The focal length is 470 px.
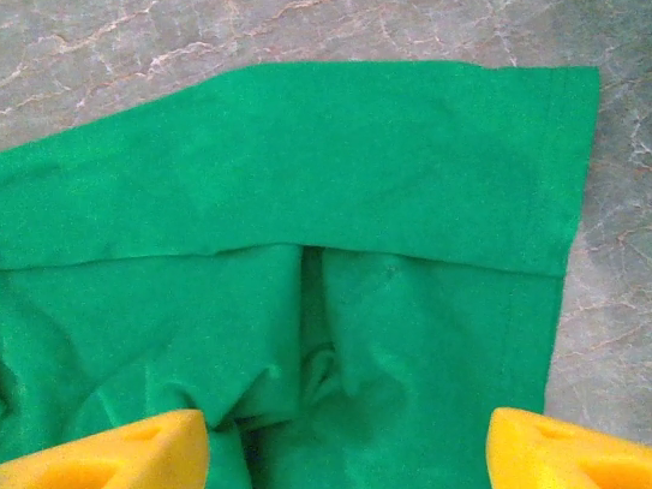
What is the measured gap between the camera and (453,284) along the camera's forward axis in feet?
0.716

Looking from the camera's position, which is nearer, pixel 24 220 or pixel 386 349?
pixel 386 349

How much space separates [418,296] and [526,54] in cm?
13.3

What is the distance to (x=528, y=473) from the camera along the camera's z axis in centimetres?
7.2

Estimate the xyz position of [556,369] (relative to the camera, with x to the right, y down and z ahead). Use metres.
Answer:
(0.104, 0.056, 0.205)

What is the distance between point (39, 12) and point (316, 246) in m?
0.245

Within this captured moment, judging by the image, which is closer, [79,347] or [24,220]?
[79,347]

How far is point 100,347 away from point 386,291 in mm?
154

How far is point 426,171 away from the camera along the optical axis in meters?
0.232

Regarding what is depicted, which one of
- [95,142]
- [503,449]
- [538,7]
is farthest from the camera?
[95,142]

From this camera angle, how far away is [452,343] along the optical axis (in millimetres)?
210

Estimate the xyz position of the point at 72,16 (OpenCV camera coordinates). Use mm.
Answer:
(-159, -144, 303)

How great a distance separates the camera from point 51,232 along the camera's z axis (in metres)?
0.270

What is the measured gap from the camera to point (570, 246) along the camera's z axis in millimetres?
212

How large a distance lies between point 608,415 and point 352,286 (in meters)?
0.127

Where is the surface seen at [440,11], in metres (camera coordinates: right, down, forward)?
(0.060, -0.123, 0.247)

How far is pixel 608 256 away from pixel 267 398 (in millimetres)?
167

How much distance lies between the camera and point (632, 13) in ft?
0.736

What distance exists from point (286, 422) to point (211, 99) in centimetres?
17.6

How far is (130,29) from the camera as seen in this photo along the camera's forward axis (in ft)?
0.953

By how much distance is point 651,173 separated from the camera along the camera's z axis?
21.0cm

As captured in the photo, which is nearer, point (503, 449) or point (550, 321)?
point (503, 449)

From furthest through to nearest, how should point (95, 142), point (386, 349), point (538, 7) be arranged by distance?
1. point (95, 142)
2. point (538, 7)
3. point (386, 349)
